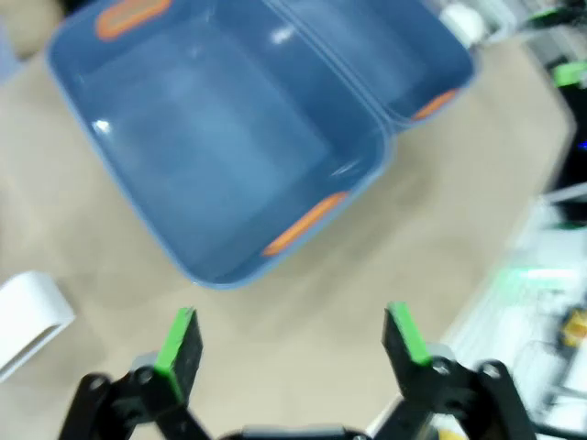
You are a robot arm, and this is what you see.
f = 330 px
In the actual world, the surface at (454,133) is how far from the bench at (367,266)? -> About 239 mm.
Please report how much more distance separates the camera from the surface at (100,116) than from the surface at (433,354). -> Roughly 189 mm.
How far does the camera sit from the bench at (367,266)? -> Approximately 355 mm.
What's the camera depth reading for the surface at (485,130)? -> Roughly 446 mm.
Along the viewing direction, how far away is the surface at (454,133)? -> That's 423 mm.
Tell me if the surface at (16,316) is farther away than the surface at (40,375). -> No
